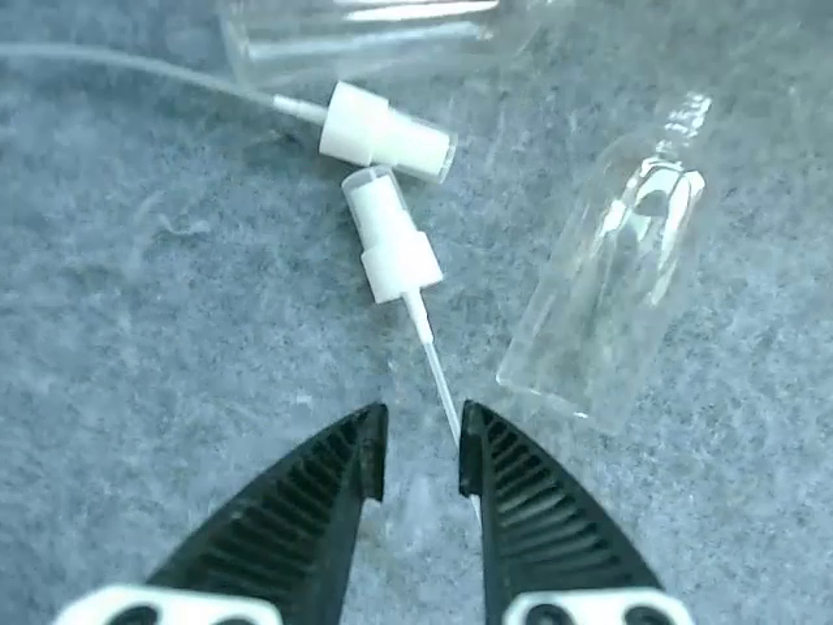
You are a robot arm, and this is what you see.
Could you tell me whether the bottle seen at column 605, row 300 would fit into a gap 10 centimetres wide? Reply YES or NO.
YES.
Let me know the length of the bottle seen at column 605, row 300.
~12.7 centimetres.
